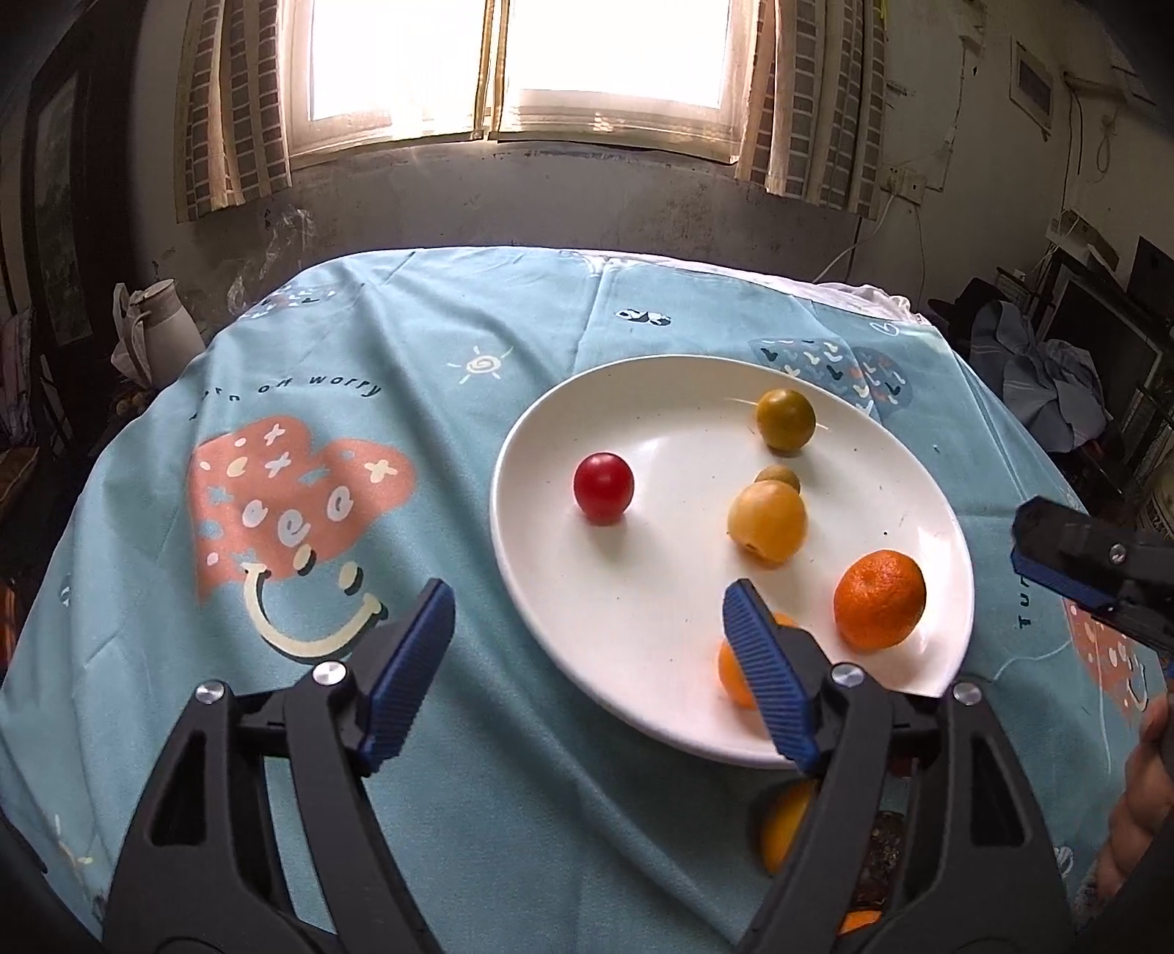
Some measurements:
Input: Direction check: does moving the white plate at (621, 604) to the orange fruit at (878, 604) mean going left or right in the image?
Output: Right
Input: Fingers open to 5 centimeters. Is the cherry tomato at (605, 485) narrow enough for them?
Output: Yes
Input: To reach the orange fruit at (878, 604), which way would the cherry tomato at (605, 485) need to slide across the image, right or left?
Output: Right
